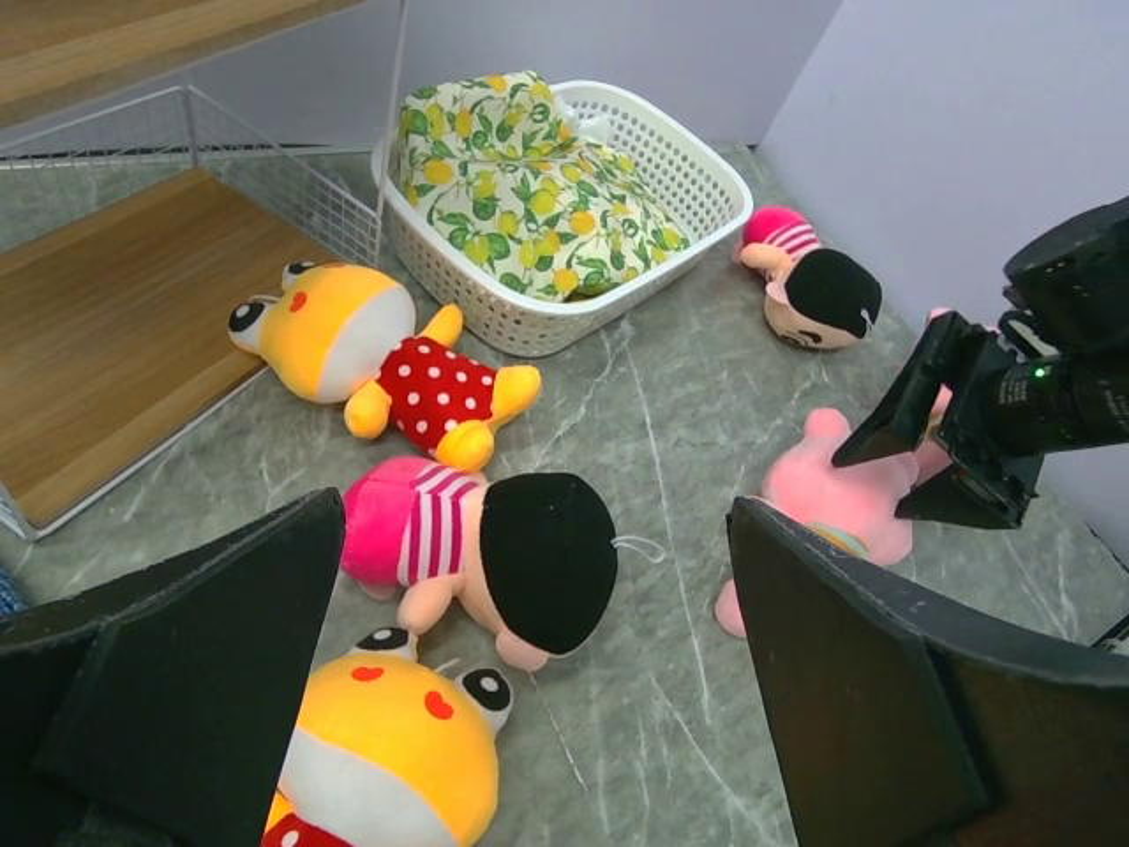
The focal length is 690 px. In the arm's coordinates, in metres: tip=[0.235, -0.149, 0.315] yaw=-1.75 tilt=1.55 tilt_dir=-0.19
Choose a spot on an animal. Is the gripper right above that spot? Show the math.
Animal: at (339, 343)
Spot straight below the gripper: (404, 748)
Error right in the image ~ -0.078 m
Error up in the image ~ 0.238 m
Image right, in the arm's axes = (cos(yaw), sin(yaw)) = (cos(-1.75), sin(-1.75)) = (-0.178, -0.984)
Image up, in the arm's axes = (-sin(yaw), cos(yaw)) = (0.984, -0.178)
Move = error right * image right + error up * image up = -0.078 * (-0.178, -0.984) + 0.238 * (0.984, -0.178) = (0.248, 0.034) m
New position = tip + move = (0.235, -0.149) + (0.248, 0.034) = (0.483, -0.115) m
Distance to move = sqrt(0.248**2 + 0.034**2) = 0.250 m
Lined up (within 0.02 m)? 0.250 >= 0.02, so no
